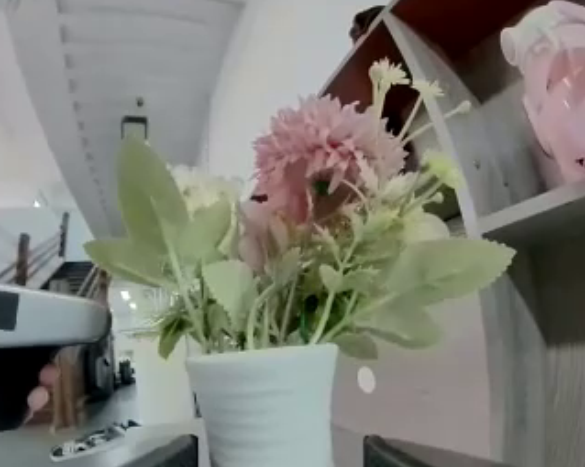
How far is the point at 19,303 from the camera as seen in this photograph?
0.098 metres

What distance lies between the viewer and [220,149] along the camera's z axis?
167.7 cm

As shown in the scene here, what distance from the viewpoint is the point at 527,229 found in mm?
182

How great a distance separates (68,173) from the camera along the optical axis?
7.993 ft

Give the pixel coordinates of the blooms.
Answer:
(296, 242)

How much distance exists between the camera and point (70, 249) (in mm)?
3906

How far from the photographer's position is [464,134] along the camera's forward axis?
248 millimetres

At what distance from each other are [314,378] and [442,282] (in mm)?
66

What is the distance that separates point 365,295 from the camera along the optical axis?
0.343 feet

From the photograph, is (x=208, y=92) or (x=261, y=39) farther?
(x=208, y=92)

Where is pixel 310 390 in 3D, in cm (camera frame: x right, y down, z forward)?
(0.6, 4.7, 7.4)

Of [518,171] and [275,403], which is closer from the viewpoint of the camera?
[275,403]

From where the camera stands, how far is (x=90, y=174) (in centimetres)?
258.9

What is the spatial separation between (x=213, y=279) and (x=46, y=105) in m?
2.705

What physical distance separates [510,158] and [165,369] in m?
1.623

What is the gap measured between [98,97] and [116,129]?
0.368 metres

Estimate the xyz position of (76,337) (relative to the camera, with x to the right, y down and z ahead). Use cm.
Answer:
(-11.8, 5.2, 11.8)

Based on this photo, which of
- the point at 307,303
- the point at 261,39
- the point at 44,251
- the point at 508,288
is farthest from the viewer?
the point at 44,251
